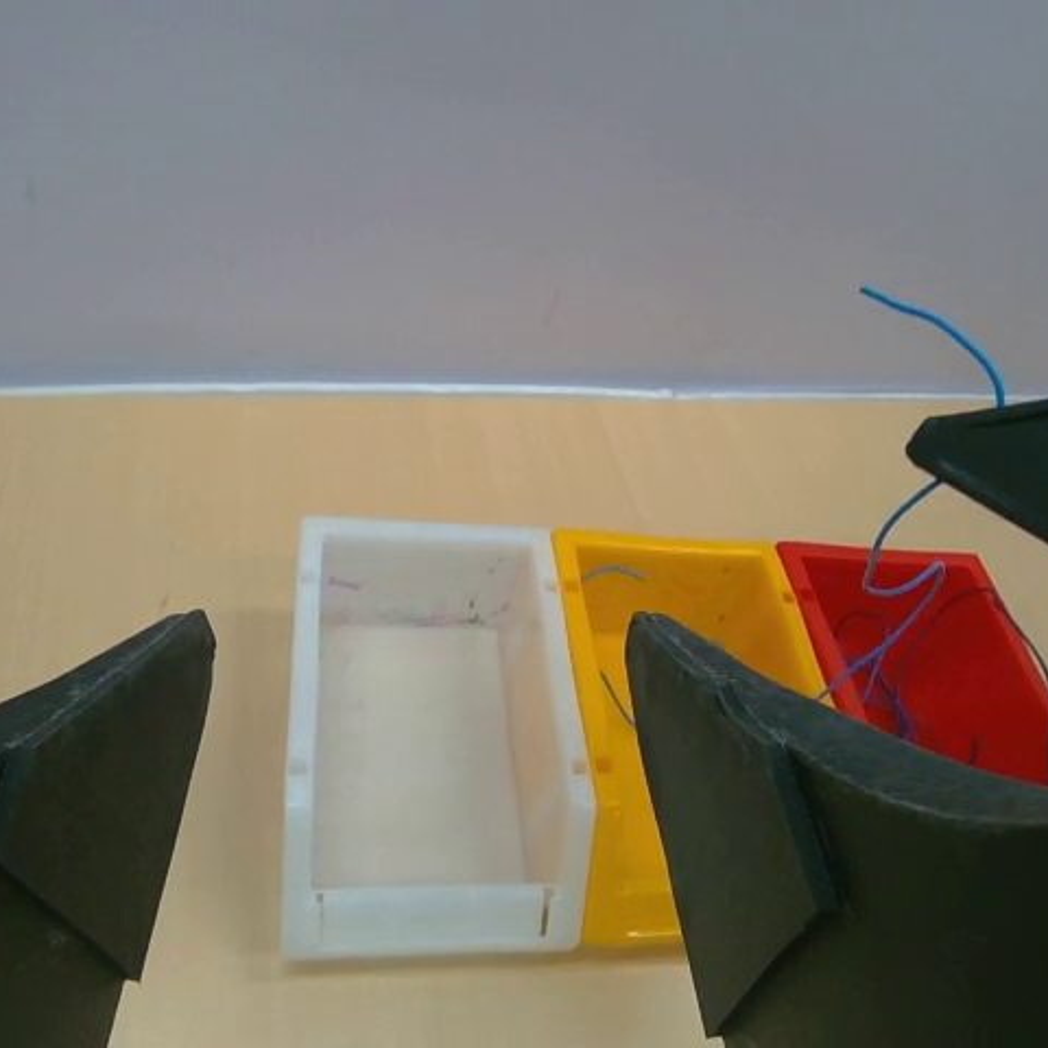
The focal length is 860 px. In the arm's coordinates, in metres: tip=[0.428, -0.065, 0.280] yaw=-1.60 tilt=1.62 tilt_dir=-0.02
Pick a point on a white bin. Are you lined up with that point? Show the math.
White bin: at (437, 776)
Where the gripper would land if lowered straight down: (337, 1008)
Gap right in the image ≈ 0.039 m
Gap up in the image ≈ 0.101 m
Image right, in the arm's axes = (cos(yaw), sin(yaw)) = (cos(-1.60), sin(-1.60)) = (-0.029, -1.000)
Image up, in the arm's axes = (-sin(yaw), cos(yaw)) = (1.000, -0.029)
Move = gap right × image right + gap up × image up = 0.039 × (-0.029, -1.000) + 0.101 × (1.000, -0.029) = (0.100, -0.042) m
New position = tip + move = (0.428, -0.065) + (0.100, -0.042) = (0.528, -0.107) m
Distance to move = √(0.100² + (-0.042)²) = 0.108 m
Lined up (within 0.02 m)? 0.108 ≥ 0.02, so no
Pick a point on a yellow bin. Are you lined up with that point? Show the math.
Yellow bin: at (730, 590)
Where the gripper would land if lowered straight down: (337, 1008)
Gap right in the image ≈ 0.185 m
Gap up in the image ≈ 0.191 m
Image right, in the arm's axes = (cos(yaw), sin(yaw)) = (cos(-1.60), sin(-1.60)) = (-0.029, -1.000)
Image up, in the arm's axes = (-sin(yaw), cos(yaw)) = (1.000, -0.029)
Move = gap right × image right + gap up × image up = 0.185 × (-0.029, -1.000) + 0.191 × (1.000, -0.029) = (0.186, -0.191) m
New position = tip + move = (0.428, -0.065) + (0.186, -0.191) = (0.614, -0.256) m
Distance to move = √(0.186² + (-0.191)²) = 0.267 m
Lined up (within 0.02 m)? 0.267 ≥ 0.02, so no
